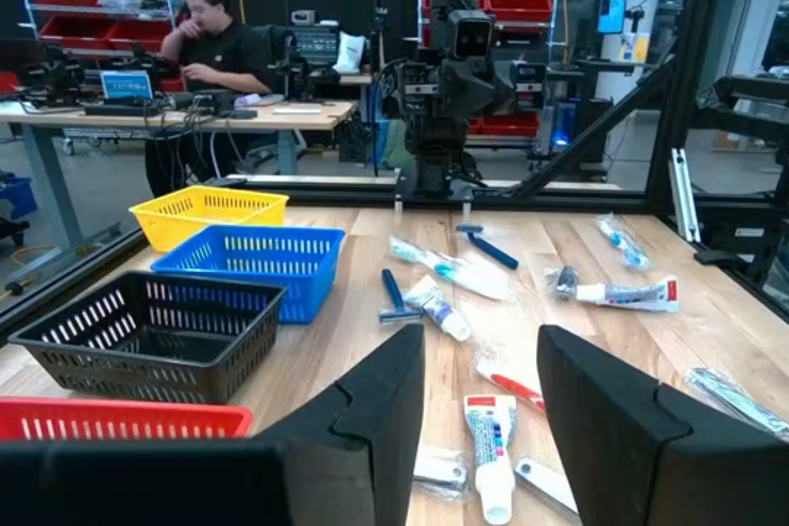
Operator: If the camera turned away from the black bin at pixel column 162, row 338 by mistake, from which edge of the view would the black bin at pixel column 162, row 338 leave, left or right? Return JSON.
Robot: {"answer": "left"}
Operator: If the gripper is at the image centre, which way, right or left, must it move in the image to get away from the black bin at pixel column 162, row 338? Return JSON.
Robot: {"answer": "right"}
